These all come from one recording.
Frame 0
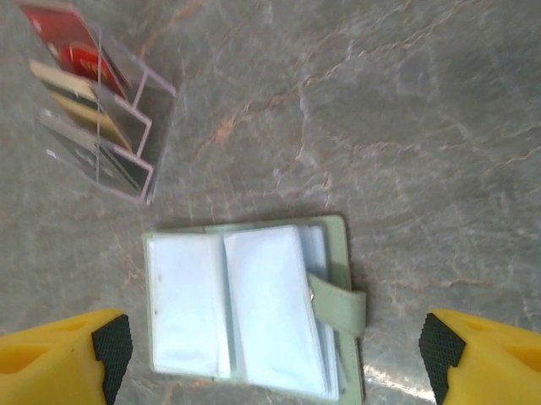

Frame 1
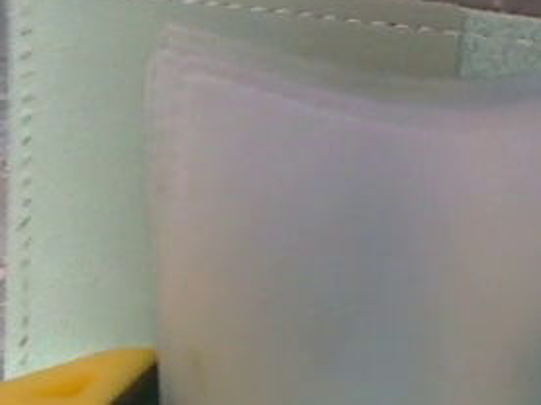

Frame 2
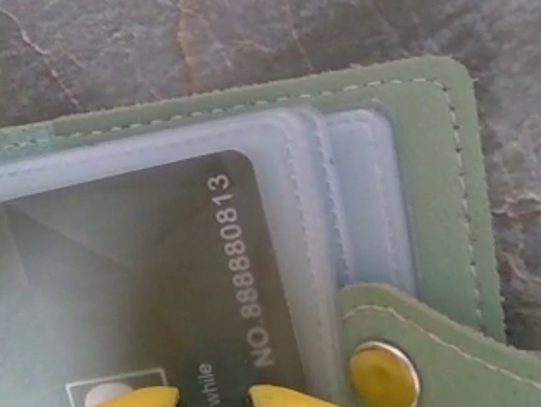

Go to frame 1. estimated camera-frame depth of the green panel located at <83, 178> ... 0.121 m
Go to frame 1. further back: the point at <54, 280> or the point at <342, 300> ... The point at <54, 280>
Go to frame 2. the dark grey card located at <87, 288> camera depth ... 0.093 m
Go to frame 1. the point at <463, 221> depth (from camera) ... 0.093 m
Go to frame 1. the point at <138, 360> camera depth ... 0.091 m
